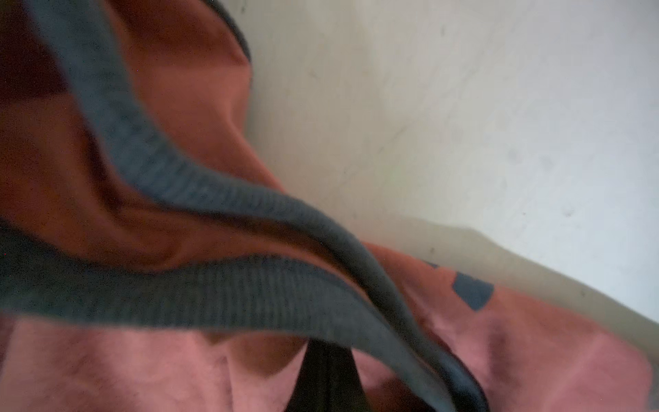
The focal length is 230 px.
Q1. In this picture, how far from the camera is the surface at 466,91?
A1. I'd say 73 millimetres.

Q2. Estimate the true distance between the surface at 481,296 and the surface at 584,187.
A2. That's roughly 50 millimetres.

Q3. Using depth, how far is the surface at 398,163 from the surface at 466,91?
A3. Roughly 29 millimetres in a straight line.

